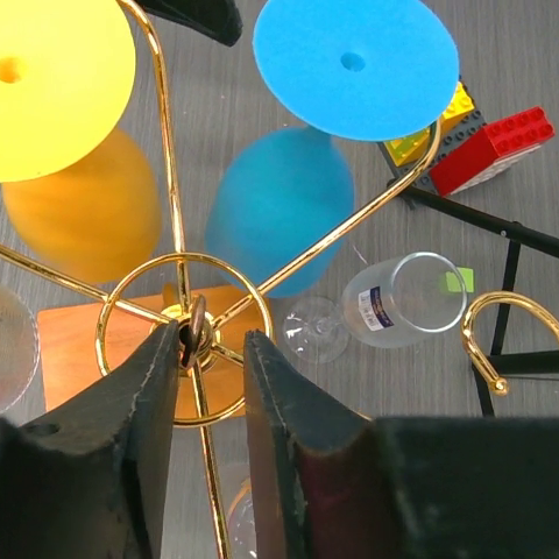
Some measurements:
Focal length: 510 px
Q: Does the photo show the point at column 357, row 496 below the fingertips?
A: Yes.
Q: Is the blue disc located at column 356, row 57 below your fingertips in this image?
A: No.
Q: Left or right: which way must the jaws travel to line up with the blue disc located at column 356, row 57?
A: Right.
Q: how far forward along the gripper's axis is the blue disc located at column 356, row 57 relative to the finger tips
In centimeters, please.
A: 9.8 cm.
